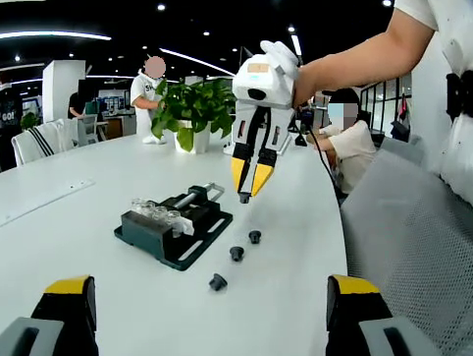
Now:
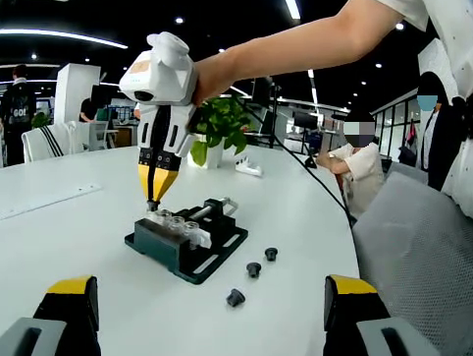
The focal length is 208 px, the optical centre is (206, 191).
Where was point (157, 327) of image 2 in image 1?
[145, 314]
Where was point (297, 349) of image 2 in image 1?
[279, 331]
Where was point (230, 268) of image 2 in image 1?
[214, 253]
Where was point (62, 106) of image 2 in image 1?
[50, 104]
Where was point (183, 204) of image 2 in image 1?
[169, 192]
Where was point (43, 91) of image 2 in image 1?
[30, 91]
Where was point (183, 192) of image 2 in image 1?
[171, 180]
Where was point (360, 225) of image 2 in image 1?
[348, 205]
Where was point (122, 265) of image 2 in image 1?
[113, 257]
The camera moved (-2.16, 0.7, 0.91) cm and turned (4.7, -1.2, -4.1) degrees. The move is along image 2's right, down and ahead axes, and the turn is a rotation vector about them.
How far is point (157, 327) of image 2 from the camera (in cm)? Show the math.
Match in image 1: (145, 314)
Lens distortion: too large to triangulate
Estimated depth ~ 15.9 cm
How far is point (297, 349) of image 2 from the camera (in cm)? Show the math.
Match in image 1: (279, 331)
Lens distortion: too large to triangulate
Estimated depth ~ 13.7 cm
